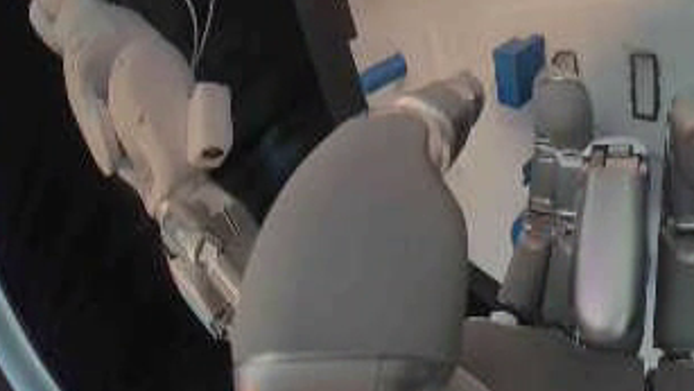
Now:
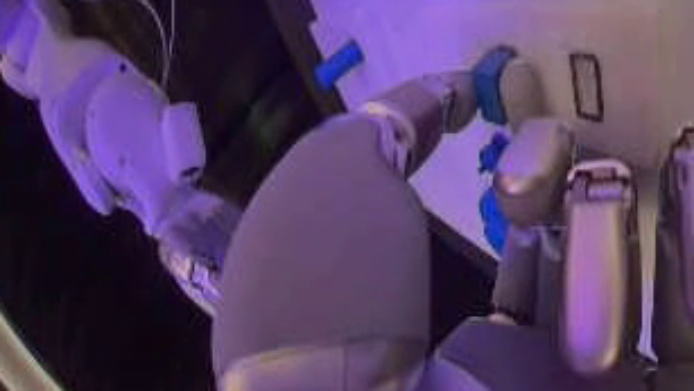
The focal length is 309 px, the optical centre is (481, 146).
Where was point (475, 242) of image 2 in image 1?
[496, 284]
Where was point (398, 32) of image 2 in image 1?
[449, 46]
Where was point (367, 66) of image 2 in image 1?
[408, 79]
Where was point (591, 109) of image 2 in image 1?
[646, 109]
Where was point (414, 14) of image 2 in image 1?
[470, 26]
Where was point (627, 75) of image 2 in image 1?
[682, 73]
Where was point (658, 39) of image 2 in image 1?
out of view
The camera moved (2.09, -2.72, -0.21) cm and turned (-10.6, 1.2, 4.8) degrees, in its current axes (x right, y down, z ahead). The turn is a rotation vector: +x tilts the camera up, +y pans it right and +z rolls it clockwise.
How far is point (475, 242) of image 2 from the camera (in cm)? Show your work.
Same point in image 1: (496, 284)
Lens distortion: too large to triangulate
Depth ~ 30.9 cm
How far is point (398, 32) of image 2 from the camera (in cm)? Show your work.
Same point in image 1: (449, 46)
Lens distortion: too large to triangulate
Depth ~ 18.0 cm
